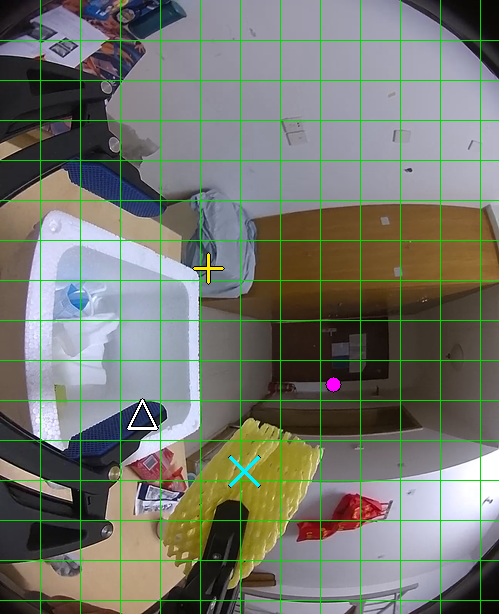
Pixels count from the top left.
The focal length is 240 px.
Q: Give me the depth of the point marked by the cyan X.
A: 0.11 meters.
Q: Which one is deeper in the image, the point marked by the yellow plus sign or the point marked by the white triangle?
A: The point marked by the yellow plus sign.
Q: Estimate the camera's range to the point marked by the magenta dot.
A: 3.55 meters.
